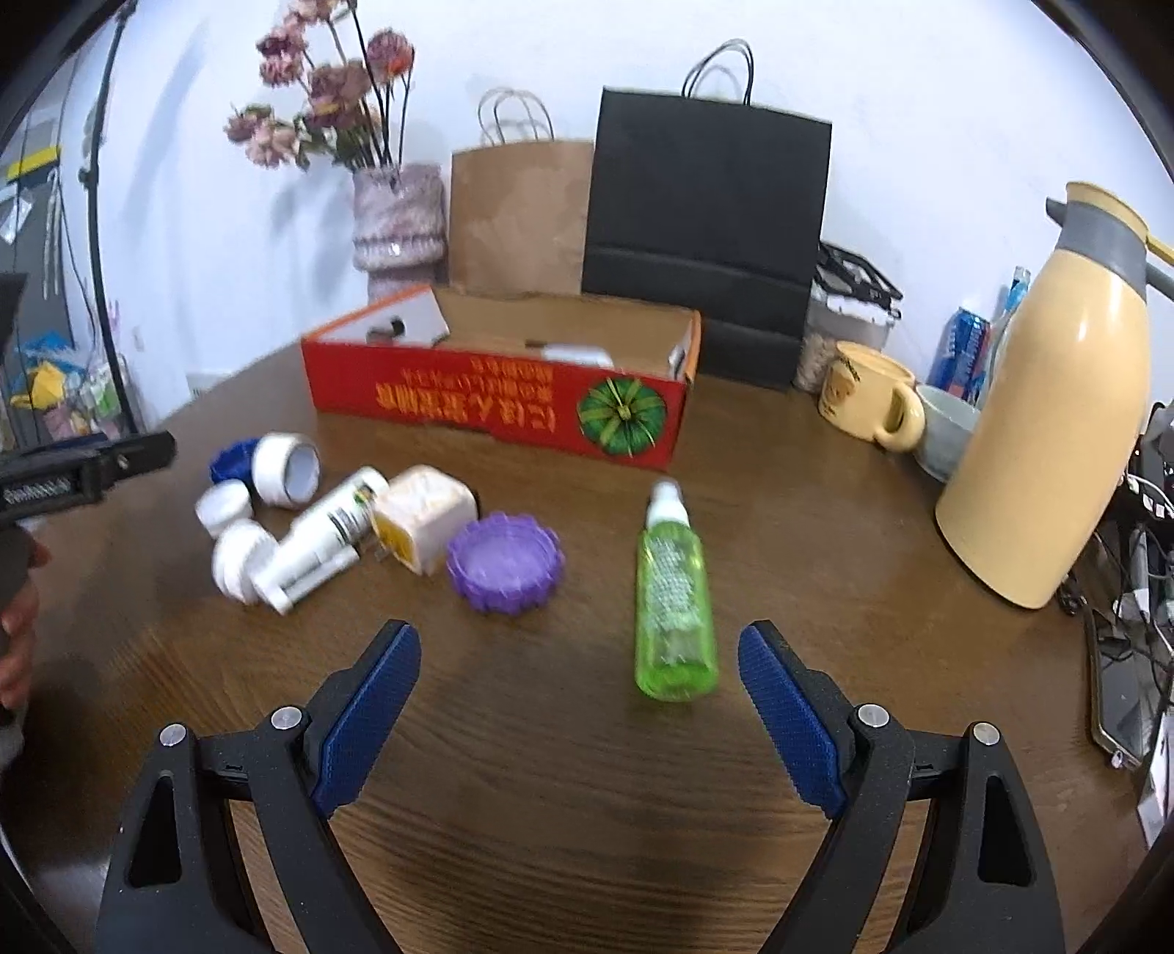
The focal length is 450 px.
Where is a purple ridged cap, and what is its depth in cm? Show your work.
Position in the image: (503, 561)
Opposite edges: (447, 557), (562, 569)
Size in the image = √((562 - 447)² + (569 - 557)²) = 116 px
True size ≈ 5.3 cm
Distance from the camera = focal length · true size / size in the image = 450 · 5.3 / 116 = 20.6 cm
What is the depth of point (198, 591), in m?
0.184
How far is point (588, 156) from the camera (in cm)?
42.3
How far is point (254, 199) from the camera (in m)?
0.567
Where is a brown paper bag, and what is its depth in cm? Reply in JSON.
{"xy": [519, 197], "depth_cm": 46.1}
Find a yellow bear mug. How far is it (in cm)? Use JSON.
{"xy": [870, 398], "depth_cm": 36.4}
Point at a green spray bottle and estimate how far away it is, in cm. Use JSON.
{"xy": [674, 621], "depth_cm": 16.8}
